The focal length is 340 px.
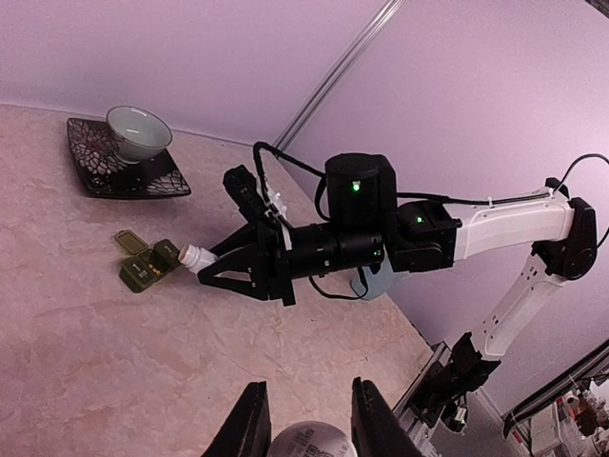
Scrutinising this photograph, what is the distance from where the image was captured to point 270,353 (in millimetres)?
425

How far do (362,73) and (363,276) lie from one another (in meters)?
0.581

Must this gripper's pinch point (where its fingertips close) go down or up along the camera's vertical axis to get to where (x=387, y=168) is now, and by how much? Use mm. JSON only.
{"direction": "up", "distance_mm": 111}

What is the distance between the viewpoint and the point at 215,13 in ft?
1.860

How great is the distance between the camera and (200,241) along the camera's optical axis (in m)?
0.500

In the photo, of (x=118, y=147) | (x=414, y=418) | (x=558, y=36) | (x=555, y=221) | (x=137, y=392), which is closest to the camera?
(x=137, y=392)

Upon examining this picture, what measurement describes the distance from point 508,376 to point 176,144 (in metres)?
0.942

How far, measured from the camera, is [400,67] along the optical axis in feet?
2.661

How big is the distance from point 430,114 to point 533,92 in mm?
271

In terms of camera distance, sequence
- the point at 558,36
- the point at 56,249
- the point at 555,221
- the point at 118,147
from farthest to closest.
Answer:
the point at 558,36 → the point at 118,147 → the point at 555,221 → the point at 56,249

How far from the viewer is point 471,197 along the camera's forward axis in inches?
28.67

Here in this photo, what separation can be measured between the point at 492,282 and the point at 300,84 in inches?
28.27

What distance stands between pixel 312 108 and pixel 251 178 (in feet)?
2.350

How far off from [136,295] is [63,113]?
396mm

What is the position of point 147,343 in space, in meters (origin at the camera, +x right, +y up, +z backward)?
(-0.170, -0.123, -0.322)

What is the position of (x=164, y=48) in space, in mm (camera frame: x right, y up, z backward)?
(-279, 357, -558)

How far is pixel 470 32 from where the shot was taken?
68.8 cm

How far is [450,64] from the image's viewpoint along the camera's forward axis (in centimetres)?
73.0

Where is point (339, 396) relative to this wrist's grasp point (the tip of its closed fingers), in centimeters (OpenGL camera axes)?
(4.6, -18.7, -34.2)

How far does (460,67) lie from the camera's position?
2.350 feet

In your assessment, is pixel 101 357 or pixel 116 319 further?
pixel 116 319

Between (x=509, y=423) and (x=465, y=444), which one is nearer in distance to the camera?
(x=465, y=444)

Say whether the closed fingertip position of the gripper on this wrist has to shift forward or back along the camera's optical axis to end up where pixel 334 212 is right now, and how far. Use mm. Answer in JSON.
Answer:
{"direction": "forward", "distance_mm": 251}

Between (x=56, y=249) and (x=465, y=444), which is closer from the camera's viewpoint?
(x=56, y=249)

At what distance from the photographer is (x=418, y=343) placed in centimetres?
69.2

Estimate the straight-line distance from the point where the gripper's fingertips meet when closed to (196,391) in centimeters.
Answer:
28.0

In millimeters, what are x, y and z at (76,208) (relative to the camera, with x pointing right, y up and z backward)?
(-306, 28, -377)
